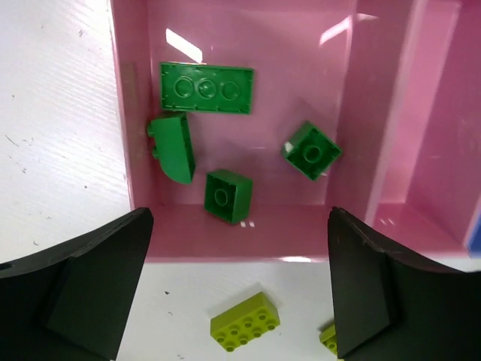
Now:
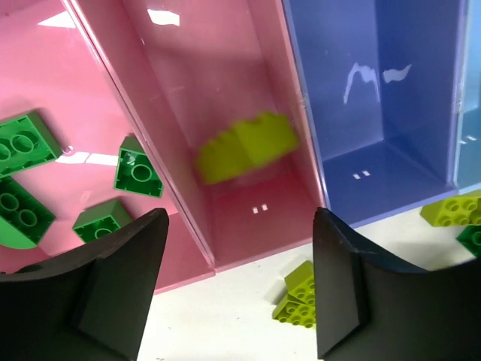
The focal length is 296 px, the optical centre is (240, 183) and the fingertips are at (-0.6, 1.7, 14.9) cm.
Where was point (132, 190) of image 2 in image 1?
[297, 166]
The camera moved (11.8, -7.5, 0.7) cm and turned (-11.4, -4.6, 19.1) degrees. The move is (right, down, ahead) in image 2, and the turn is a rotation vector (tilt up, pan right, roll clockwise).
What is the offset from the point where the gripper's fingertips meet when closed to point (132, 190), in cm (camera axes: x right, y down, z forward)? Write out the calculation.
Same point in image 1: (297, 166)
Lens distortion: small
Without the rotation = (297, 166) rotated by (11.4, 4.6, -19.1) degrees = (305, 82)
Parallax in x = 305 − 132 = 173 px
Pixels from centre = 305 − 240 = 65 px
Depth = (focal length × move right − pixels from centre × move ahead) / parallax = (296 × 11.8 − 65 × 0.7) / 173 = (3492.8 − 45.5) / 173 = 3447.3 / 173 = 19.9 cm
Right of the camera = (x − centre x) × depth / focal length = (132 − 240) × 19.9 / 296 = -7.3 cm
Down from the camera = (y − centre y) × depth / focal length = (190 − 183) × 19.9 / 296 = 0.5 cm
From the fingertips = (right, down, depth) − fingertips = (-7.3, 0.5, 19.9) − (-0.6, 1.7, 14.9) = (-6.7, -1.2, 5.0) cm
Between the fingers? no
